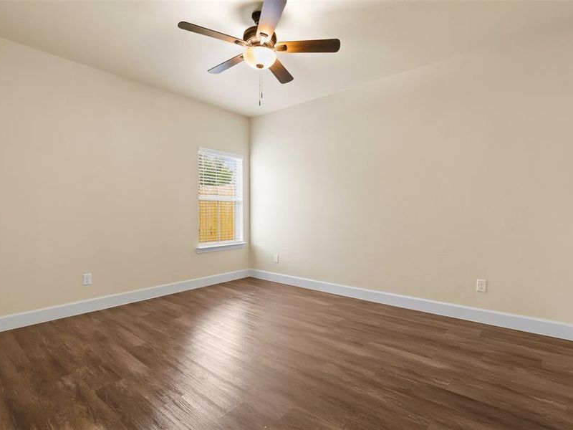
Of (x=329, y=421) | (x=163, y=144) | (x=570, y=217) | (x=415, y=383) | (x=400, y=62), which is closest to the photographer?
(x=329, y=421)

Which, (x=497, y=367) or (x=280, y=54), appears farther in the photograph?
(x=280, y=54)

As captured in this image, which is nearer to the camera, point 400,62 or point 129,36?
point 129,36

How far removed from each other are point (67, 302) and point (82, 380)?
1516 millimetres

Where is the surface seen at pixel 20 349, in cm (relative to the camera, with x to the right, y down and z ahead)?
(-210, 106, 230)

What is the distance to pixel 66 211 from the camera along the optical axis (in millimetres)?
3055

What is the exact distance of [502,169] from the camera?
290 cm

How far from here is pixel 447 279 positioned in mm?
3194

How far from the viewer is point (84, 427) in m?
1.47

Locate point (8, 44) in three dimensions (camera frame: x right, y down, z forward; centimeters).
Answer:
(-257, -158, 270)

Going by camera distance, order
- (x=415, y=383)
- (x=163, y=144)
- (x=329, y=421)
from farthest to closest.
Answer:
(x=163, y=144) > (x=415, y=383) > (x=329, y=421)

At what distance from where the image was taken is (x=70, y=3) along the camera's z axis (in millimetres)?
2220

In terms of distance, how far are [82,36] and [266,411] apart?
3334mm

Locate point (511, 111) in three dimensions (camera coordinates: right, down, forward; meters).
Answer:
(2.09, -0.97, 2.86)

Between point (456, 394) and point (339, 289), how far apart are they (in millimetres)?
2209

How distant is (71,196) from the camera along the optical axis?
10.1 feet

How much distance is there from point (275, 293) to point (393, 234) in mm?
1699

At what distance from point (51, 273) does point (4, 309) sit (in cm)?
45

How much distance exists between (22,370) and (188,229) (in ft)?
7.84

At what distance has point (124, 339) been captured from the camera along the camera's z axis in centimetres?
250

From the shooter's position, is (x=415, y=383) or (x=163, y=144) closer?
(x=415, y=383)

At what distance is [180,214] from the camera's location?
4.09m

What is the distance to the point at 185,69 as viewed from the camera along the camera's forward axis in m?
3.27
